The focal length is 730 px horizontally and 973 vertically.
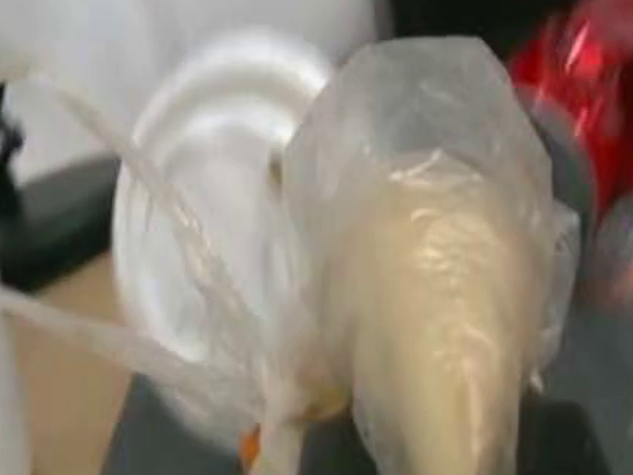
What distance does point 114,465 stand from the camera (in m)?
0.25

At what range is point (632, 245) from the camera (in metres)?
0.23

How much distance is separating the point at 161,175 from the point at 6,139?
1.049 feet

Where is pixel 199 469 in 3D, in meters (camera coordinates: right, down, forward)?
(-0.037, 0.056, 0.233)

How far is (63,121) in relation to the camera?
64.0cm

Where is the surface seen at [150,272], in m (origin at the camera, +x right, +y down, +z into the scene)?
(-0.047, 0.008, 0.213)

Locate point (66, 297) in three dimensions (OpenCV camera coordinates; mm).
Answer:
(-138, 26, 419)

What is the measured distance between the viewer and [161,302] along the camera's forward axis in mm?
212

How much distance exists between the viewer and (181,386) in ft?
0.70

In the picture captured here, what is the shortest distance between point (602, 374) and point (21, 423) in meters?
0.18

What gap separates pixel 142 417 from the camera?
0.891ft

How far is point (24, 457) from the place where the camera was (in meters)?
0.24

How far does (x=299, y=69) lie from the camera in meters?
0.20

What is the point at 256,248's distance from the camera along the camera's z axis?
201 mm

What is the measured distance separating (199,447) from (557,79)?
147 millimetres

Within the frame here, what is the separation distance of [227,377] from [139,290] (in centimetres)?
3.3
